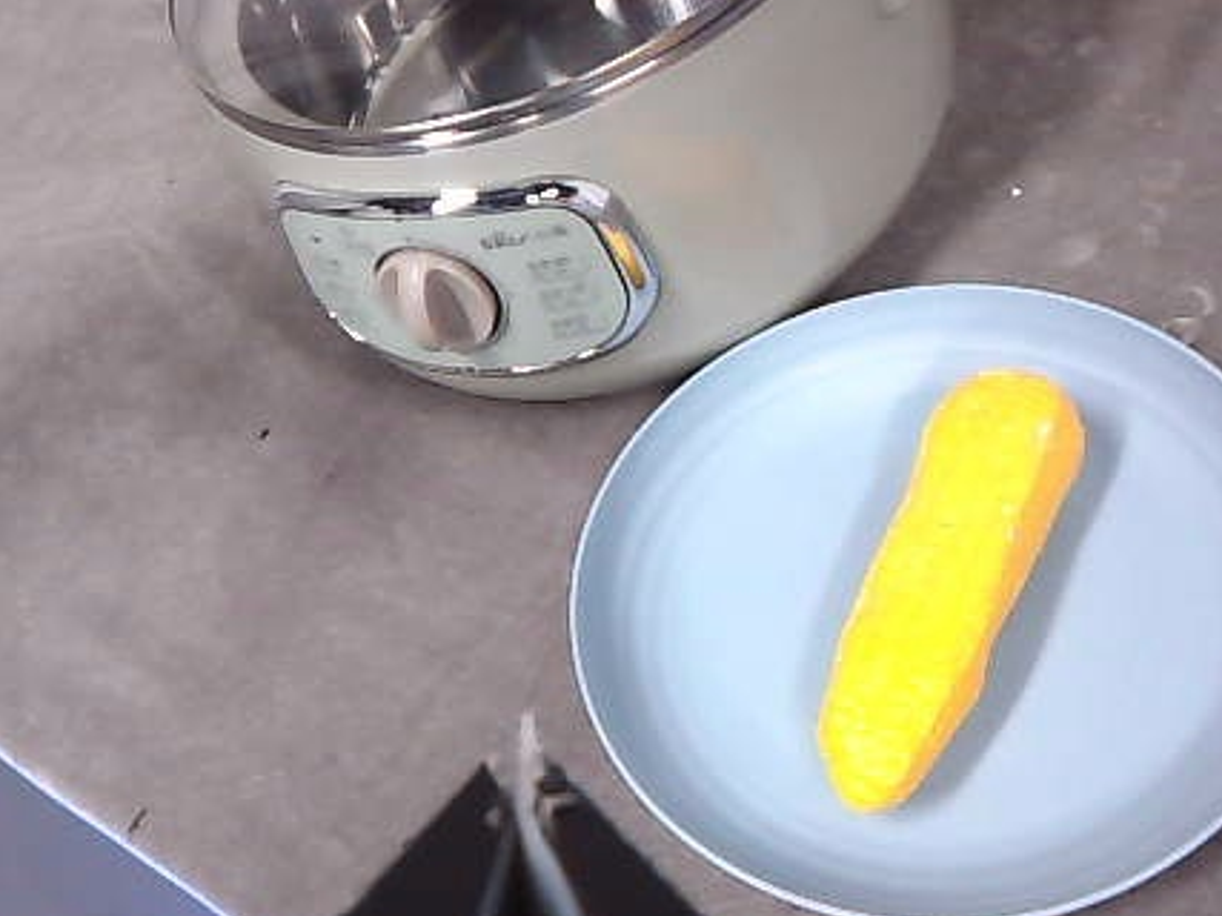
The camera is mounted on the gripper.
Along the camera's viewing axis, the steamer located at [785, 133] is 14 in out.
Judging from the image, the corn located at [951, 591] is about 5 in long.
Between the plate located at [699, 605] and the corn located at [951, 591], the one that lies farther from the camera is the plate.
